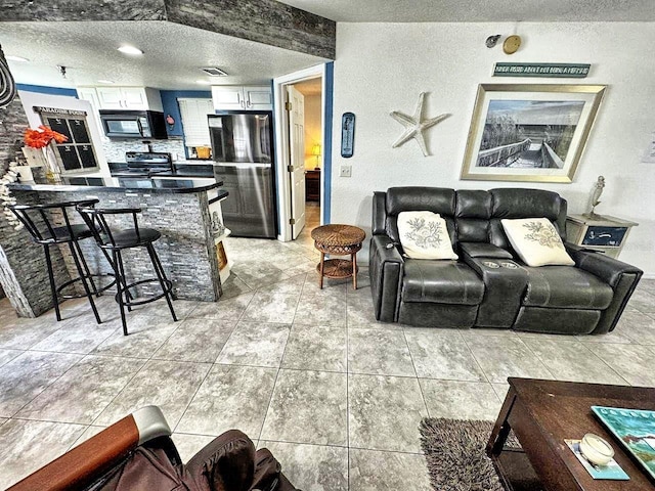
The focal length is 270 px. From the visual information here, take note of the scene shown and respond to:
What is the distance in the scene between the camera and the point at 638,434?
0.94 m

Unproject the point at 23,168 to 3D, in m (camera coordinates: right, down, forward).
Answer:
(-2.33, -0.59, 2.03)

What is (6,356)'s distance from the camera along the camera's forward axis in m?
1.81

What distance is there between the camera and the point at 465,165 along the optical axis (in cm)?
282

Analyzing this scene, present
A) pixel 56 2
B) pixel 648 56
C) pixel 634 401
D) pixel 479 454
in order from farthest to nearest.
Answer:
pixel 648 56 → pixel 56 2 → pixel 479 454 → pixel 634 401

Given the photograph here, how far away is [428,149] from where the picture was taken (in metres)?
2.81

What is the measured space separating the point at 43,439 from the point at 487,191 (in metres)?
3.63

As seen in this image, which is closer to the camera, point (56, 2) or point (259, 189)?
point (56, 2)

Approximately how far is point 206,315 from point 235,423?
1092mm

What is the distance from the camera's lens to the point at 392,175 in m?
2.93

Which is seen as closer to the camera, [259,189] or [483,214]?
[483,214]

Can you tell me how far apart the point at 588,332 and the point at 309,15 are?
11.6 ft

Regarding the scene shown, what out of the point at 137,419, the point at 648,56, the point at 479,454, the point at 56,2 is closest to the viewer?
the point at 137,419

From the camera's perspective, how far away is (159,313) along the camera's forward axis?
228 cm

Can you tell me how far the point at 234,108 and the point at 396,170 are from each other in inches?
95.4

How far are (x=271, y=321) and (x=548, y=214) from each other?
9.12 feet

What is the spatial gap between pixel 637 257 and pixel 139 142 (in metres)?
7.53

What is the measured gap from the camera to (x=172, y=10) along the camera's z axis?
68.1 inches

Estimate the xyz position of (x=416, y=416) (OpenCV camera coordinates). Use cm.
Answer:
(49, 95, 148)

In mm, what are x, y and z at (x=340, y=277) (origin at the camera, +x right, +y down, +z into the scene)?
(133, 336, 2762)

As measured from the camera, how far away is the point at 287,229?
3.97m

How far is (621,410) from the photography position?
1024 millimetres

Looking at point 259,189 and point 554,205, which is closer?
point 554,205
